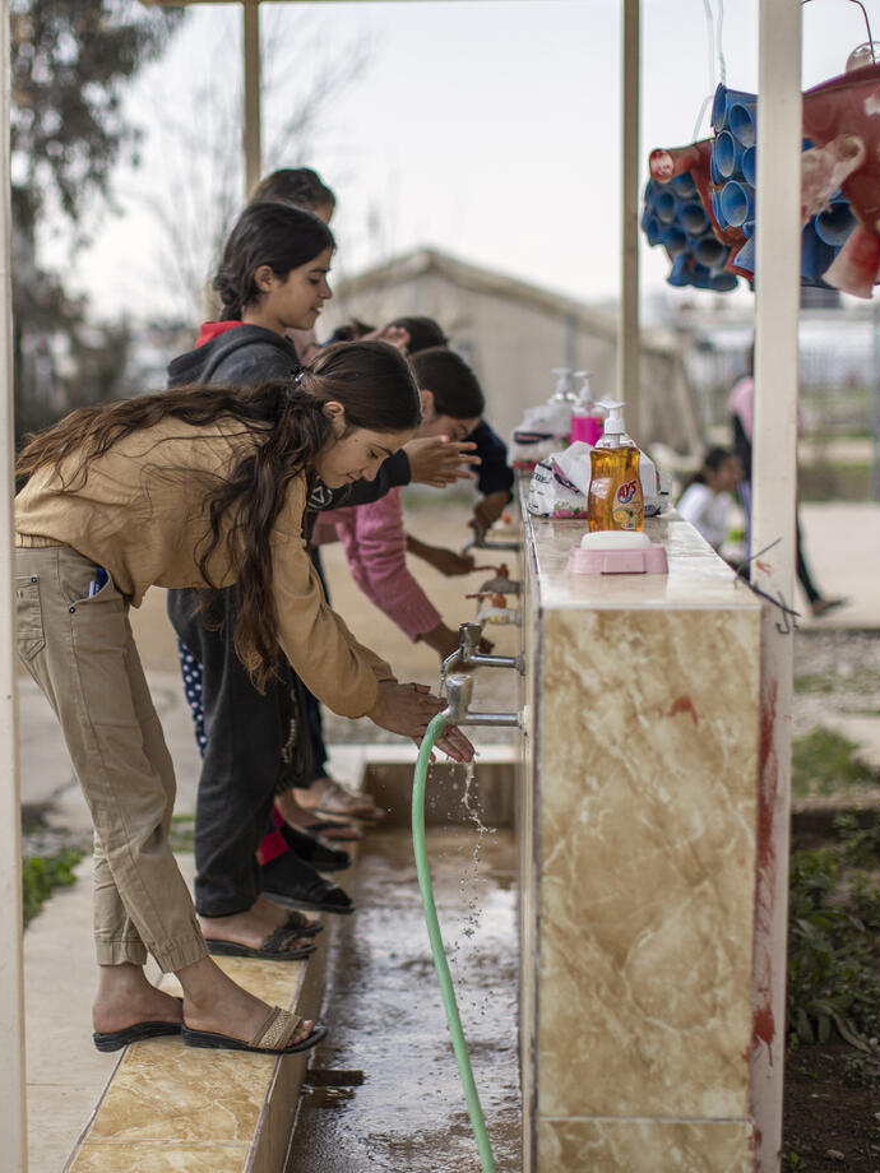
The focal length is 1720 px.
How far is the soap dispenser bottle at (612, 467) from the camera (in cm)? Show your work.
Edge pixels: (616, 401), (616, 531)
True size ≈ 25.5 cm
Size in pixels = 531 − 401 = 130 px
Depth = focal length × true size / size in pixels = 1720 × 25.5 / 130 = 337.4 cm
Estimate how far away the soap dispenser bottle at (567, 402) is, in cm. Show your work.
Edge pixels: (574, 371), (571, 442)
True size ≈ 20.1 cm
Size in pixels = √((574 − 571)² + (442 − 371)²) = 71 px
Depth = focal length × true size / size in pixels = 1720 × 20.1 / 71 = 486.9 cm
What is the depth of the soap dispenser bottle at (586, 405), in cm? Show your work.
Edge pixels: (591, 373), (586, 443)
True size ≈ 19.0 cm
Size in pixels = √((591 − 586)² + (443 − 373)²) = 70 px
Depth = focal length × true size / size in pixels = 1720 × 19.0 / 70 = 466.9 cm
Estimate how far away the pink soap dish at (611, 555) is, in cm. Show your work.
Edge pixels: (570, 552), (666, 552)
True size ≈ 14.8 cm
Size in pixels = 666 − 570 = 96 px
Depth = focal length × true size / size in pixels = 1720 × 14.8 / 96 = 265.2 cm
